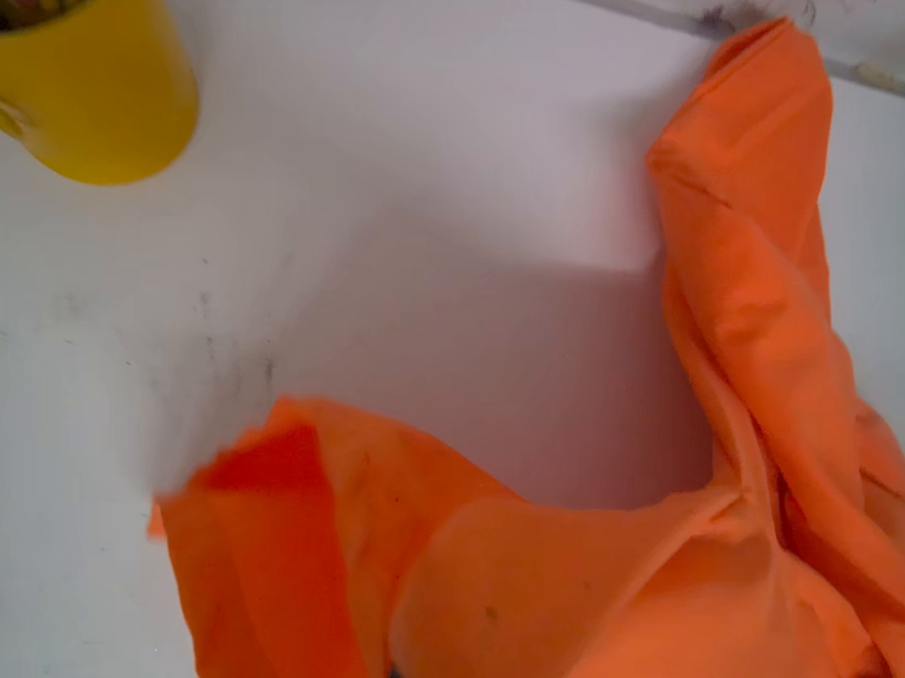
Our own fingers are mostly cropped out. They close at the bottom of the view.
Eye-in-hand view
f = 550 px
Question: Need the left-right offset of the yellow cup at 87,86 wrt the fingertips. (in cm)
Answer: Left by 14.3 cm

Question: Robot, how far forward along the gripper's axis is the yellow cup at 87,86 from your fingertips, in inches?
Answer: Around 7.0 in

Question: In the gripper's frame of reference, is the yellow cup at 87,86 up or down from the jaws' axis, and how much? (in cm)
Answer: Up by 8.1 cm

